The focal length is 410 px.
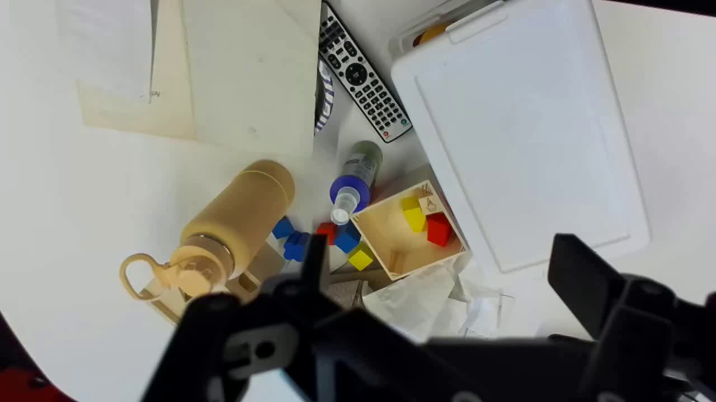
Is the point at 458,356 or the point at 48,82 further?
the point at 48,82

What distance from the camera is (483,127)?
1.588 ft

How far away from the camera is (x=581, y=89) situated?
1.472ft

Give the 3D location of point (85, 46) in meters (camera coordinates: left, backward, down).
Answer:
(0.405, -0.602, -0.230)

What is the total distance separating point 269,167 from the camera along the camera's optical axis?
647 millimetres

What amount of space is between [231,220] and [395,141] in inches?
10.20

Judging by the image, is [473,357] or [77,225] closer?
[473,357]

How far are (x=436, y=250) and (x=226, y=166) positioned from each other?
1.199ft

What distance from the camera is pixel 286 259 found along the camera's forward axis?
0.726 m

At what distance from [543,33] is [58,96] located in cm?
71.4

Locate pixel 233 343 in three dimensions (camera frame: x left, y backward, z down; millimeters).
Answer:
(32, -101, 35)

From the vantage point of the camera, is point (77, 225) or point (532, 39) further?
point (77, 225)

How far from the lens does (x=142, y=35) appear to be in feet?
1.889

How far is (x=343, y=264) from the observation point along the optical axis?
72.0 cm

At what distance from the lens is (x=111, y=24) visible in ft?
1.894

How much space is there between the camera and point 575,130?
468 mm

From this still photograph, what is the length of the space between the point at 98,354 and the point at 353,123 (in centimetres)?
83.9
